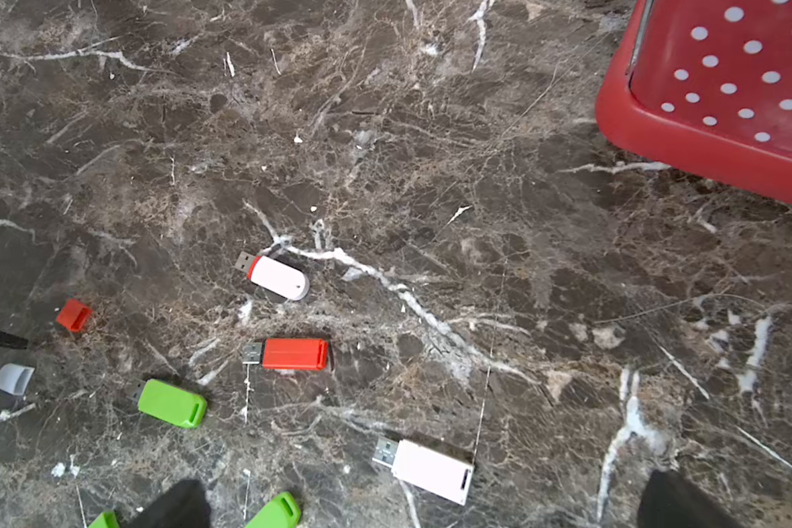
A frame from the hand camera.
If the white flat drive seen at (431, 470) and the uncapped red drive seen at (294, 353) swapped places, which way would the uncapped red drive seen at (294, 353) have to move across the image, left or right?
right
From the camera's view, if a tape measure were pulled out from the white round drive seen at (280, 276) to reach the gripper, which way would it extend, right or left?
right
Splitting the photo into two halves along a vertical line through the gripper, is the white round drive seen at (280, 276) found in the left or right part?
left
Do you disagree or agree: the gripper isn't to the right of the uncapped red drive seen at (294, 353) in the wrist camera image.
disagree
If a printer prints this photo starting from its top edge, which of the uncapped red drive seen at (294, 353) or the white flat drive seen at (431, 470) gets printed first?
the uncapped red drive
